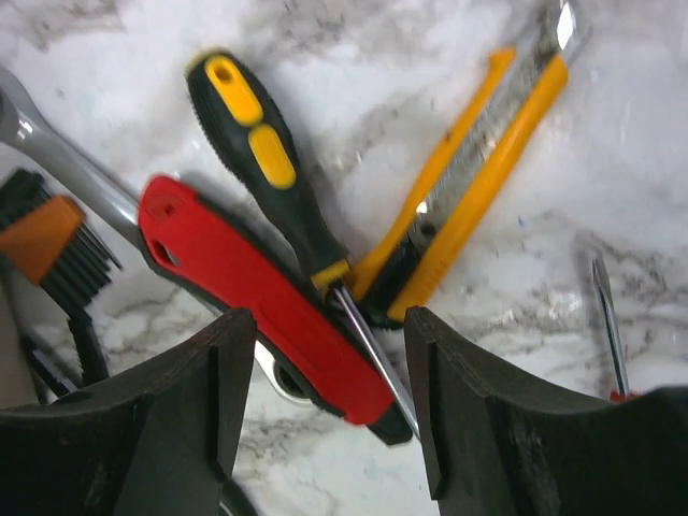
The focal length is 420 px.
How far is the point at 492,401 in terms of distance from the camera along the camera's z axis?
0.066 meters

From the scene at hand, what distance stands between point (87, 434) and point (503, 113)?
15.5 cm

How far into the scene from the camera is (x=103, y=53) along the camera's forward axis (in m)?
0.190

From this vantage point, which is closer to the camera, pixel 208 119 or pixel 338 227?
pixel 208 119

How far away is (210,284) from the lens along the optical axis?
18.0 cm

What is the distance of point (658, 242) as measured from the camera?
16.5 cm

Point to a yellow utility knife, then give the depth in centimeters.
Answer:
(484, 177), 15.8 centimeters

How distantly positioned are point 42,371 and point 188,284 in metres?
0.124

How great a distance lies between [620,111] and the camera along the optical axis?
0.513 ft

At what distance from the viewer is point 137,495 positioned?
0.067m

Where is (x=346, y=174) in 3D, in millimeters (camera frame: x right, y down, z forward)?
(0, -37, 182)

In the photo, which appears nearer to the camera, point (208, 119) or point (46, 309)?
point (208, 119)

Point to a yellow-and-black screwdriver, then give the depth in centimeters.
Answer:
(259, 161), 16.1 centimeters

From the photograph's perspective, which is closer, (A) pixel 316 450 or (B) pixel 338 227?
(B) pixel 338 227

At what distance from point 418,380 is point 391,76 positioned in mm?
118

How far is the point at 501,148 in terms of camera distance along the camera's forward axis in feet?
0.505

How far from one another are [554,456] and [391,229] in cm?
13.1

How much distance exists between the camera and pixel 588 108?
15.8 centimetres

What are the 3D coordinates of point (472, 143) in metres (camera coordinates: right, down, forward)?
(0.047, -0.044, 0.157)
